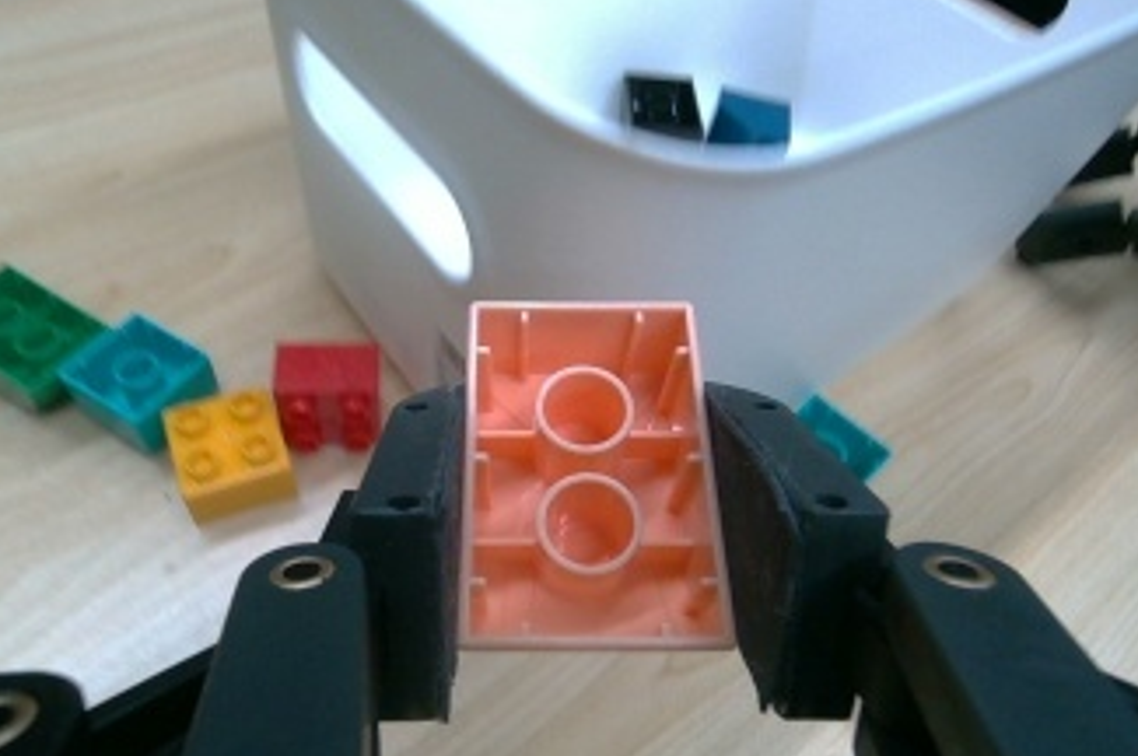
Prompt: Where in the image do you see a green brick, and how far from the camera (in millimeters)? It may not be in the frame, in which case answer N/A.
Response: (12, 334), 237 millimeters

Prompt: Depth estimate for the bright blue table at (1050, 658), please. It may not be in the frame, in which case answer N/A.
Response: N/A

Prompt: In the real world, how wide is the red brick at (327, 393)? It may not be in the frame, in which case answer N/A.
Response: 30 millimeters.

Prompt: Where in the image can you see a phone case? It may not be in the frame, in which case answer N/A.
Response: N/A

Prompt: Hey, how wide's the yellow brick at (229, 449)? It may not be in the frame, in which case answer N/A.
Response: 31 millimeters.

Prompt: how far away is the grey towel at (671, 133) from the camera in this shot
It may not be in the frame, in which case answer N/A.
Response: N/A

